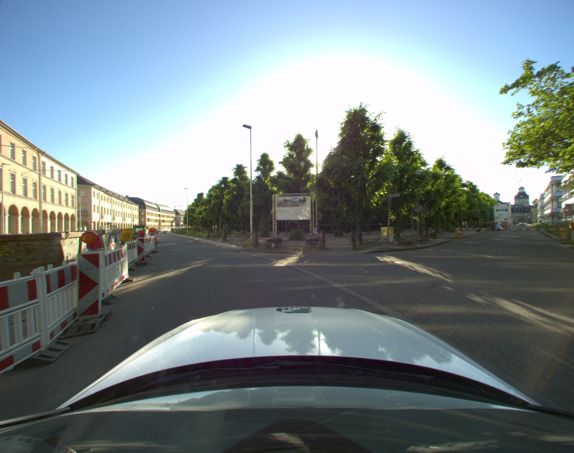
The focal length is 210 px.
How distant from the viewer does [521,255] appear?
9738mm

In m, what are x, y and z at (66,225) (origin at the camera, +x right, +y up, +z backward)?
(-45.22, 0.06, -43.26)

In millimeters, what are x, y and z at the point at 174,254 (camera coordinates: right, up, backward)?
(-6891, -1726, -12723)

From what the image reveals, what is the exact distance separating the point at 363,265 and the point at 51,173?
54.5 metres

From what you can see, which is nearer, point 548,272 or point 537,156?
point 548,272

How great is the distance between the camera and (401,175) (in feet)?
60.4

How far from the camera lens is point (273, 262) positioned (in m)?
9.18

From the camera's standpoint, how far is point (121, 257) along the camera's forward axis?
11.8 metres

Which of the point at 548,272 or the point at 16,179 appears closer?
the point at 548,272

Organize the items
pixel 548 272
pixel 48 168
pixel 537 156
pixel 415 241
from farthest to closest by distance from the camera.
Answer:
pixel 48 168, pixel 415 241, pixel 537 156, pixel 548 272

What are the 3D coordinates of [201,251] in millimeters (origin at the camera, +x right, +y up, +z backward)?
(-5938, -1710, -14272)

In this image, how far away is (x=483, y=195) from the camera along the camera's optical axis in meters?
51.9

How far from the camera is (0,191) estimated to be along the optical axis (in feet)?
79.2

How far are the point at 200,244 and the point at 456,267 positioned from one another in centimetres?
1834

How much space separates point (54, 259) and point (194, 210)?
5912cm

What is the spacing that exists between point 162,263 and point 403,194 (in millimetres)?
18113

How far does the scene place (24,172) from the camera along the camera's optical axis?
2926cm

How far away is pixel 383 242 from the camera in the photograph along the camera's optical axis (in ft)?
52.6

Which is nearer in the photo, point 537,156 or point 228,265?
point 228,265

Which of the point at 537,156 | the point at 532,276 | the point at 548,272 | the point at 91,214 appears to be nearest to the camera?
the point at 532,276

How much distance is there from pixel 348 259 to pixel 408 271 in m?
2.87

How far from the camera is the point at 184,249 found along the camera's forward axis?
50.5 ft

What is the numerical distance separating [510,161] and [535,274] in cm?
1051
